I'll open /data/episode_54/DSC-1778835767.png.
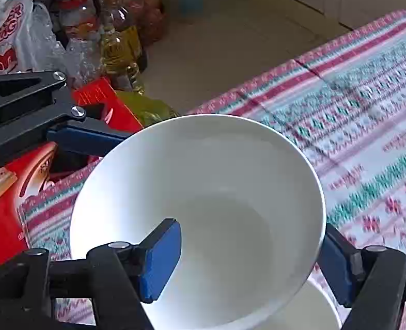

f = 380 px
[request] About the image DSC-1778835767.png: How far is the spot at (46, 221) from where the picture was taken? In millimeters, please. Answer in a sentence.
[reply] It's about 358 millimetres away.
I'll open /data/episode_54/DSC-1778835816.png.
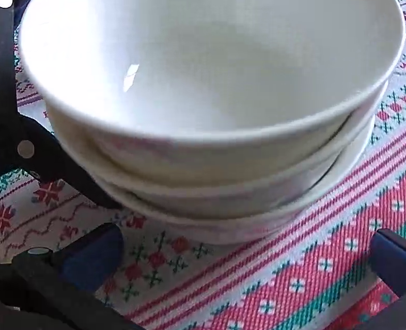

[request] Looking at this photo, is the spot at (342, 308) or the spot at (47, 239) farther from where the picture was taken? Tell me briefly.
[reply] Probably the spot at (47, 239).
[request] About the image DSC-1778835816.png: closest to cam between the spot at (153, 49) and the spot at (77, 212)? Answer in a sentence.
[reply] The spot at (153, 49) is the nearer one.
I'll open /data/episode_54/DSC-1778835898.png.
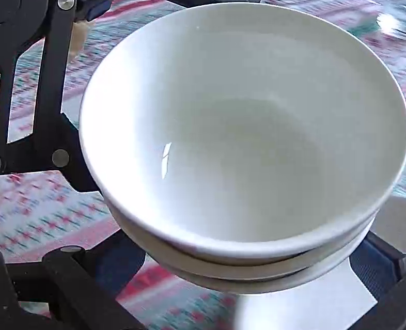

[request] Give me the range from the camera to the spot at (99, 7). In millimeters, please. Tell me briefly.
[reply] Approximately 143 millimetres.
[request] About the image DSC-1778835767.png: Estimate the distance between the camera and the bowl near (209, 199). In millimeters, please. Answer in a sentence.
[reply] Its depth is about 178 millimetres.
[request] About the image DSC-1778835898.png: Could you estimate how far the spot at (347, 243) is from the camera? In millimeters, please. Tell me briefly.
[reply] About 99 millimetres.
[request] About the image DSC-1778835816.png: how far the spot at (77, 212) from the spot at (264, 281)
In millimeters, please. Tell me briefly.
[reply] Around 88 millimetres.
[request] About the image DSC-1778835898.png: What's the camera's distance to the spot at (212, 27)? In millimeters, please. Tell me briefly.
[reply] Around 144 millimetres.
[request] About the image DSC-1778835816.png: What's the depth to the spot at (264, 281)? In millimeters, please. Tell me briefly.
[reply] Around 146 millimetres.
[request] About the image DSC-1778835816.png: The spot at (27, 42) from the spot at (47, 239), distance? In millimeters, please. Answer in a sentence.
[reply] I'd say 101 millimetres.
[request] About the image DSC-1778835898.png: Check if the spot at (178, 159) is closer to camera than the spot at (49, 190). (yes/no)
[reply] Yes.
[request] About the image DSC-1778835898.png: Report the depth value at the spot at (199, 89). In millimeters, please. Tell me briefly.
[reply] Somewhere near 149 millimetres.
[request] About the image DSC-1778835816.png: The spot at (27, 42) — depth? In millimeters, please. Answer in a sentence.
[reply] I'd estimate 90 millimetres.
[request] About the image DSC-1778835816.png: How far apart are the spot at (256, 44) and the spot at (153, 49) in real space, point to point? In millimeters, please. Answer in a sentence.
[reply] It's about 40 millimetres.
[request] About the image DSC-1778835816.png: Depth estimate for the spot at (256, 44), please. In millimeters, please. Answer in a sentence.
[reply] The depth is 146 millimetres.
